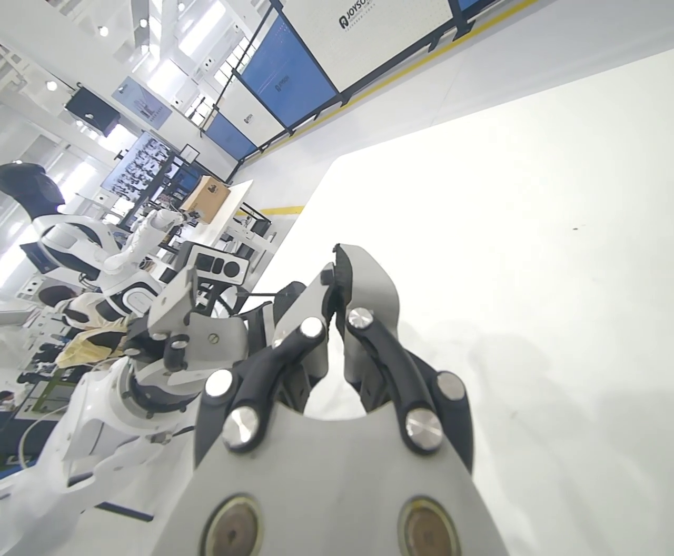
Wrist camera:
point (x=237, y=235) vs point (x=120, y=85), which is further away
Point (x=120, y=85).

Is point (x=154, y=16) nearer to the camera than point (x=388, y=132), or the other way round?
Point (x=388, y=132).

How far away does point (x=181, y=67) sit from the point where this was shot?
3.99 m.

whether point (x=72, y=223) is farther from the viewer than point (x=486, y=244)
Write 1 for yes and 0 for no.
1

